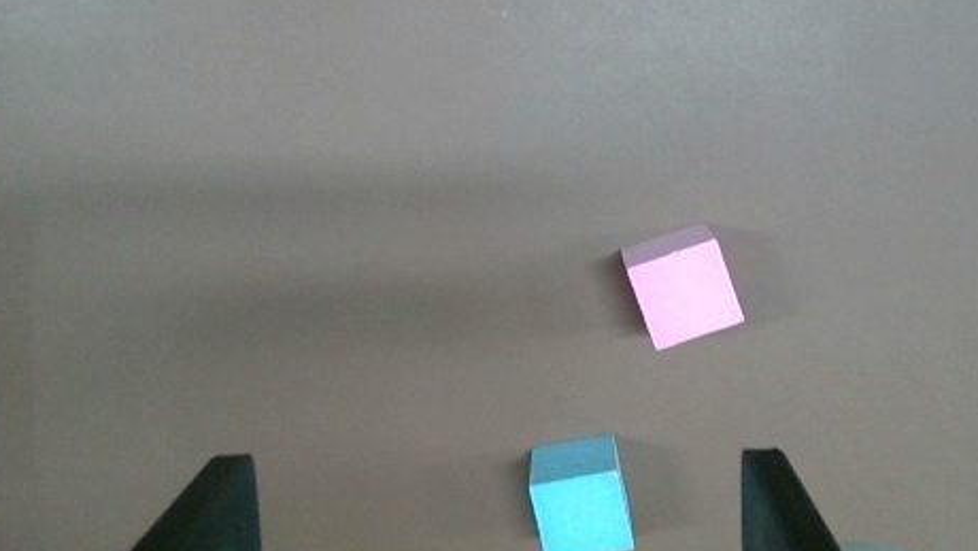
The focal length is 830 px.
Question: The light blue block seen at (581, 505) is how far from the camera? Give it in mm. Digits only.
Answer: 548

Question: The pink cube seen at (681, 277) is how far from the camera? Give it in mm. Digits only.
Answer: 529

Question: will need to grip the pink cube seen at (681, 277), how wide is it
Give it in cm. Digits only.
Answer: 6.1

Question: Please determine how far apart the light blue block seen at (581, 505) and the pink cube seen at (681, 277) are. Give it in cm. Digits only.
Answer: 16.9

